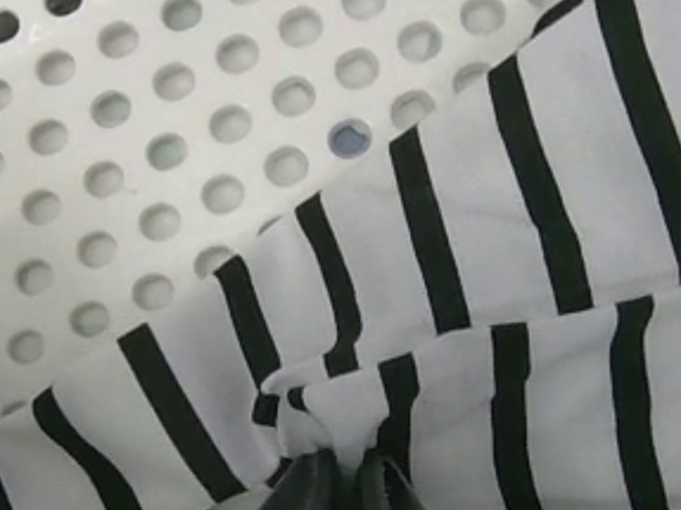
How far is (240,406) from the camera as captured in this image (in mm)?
152

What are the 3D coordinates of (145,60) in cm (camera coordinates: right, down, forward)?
(-3.4, -3.3, 16.7)

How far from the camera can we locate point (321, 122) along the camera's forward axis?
6.54 inches

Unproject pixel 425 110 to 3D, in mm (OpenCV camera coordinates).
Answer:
(15, -25, 167)

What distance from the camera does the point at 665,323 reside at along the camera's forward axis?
0.500ft

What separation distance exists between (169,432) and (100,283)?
30 millimetres

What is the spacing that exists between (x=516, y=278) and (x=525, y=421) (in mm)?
23

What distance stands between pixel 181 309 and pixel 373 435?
0.126ft

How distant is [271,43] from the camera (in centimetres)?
16.8

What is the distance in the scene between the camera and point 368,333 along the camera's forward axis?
0.153 m

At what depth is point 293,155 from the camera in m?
0.166

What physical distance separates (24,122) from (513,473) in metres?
0.103

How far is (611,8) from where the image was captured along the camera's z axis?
0.157 meters

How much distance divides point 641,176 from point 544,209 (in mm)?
17

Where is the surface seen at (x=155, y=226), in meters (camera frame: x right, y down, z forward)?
(-0.032, -0.005, 0.164)

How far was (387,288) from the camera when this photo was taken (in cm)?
15.4

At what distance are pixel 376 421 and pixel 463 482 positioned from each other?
0.018m

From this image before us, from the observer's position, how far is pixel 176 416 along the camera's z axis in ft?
0.495
